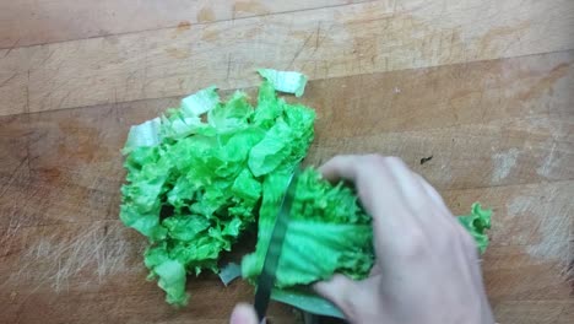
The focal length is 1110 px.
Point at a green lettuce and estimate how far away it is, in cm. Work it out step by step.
Location: (323, 237)
Endpoints: (244, 257), (489, 220)
Span in pixels = sqrt((489 - 244)**2 + (257 - 220)**2) = 248 px
Physical span ~ 20.5 cm
Distance = focal length * physical span / span in pixels = 1110 * 20.5 / 248 = 91.8 cm
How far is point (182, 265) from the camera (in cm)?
96.8
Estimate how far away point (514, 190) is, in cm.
98.7
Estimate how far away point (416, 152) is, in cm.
99.1
